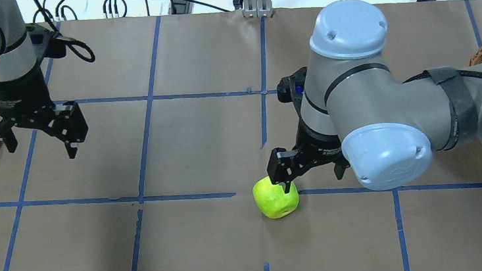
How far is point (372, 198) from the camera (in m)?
0.87
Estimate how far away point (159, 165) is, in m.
0.92
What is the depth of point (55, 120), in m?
0.65
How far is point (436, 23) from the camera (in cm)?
103.6
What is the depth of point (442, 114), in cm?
44.0
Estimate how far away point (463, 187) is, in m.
0.87
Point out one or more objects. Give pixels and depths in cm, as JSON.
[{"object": "aluminium frame post", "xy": [256, 2], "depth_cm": 103.5}]
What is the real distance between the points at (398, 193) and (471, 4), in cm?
51.9
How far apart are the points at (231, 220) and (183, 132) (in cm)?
22.5
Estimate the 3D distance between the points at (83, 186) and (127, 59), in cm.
32.4
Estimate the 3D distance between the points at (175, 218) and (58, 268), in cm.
23.0
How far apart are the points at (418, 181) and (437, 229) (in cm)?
10.0
